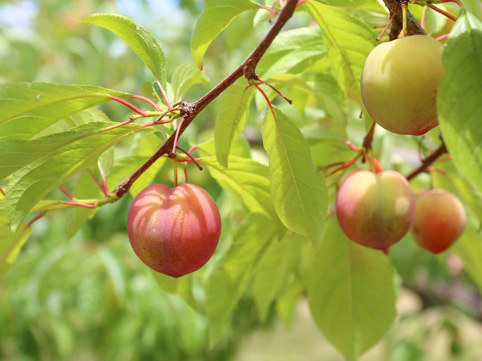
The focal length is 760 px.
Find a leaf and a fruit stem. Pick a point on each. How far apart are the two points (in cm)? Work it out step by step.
Leaf: at (294, 178), depth ~ 35.1 cm
Fruit stem: at (271, 87), depth ~ 35.1 cm
Difference across the image ~ 4.4 cm
Depth difference = 35.1 - 35.1 = 0.0 cm
Distance = sqrt(difference across the image**2 + depth difference**2) = sqrt(4.4**2 + 0.0**2) = 4.4 cm
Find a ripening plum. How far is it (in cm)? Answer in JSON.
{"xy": [403, 84], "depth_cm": 30.4}
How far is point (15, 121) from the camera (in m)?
0.348
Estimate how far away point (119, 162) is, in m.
0.418
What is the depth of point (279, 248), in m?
0.481
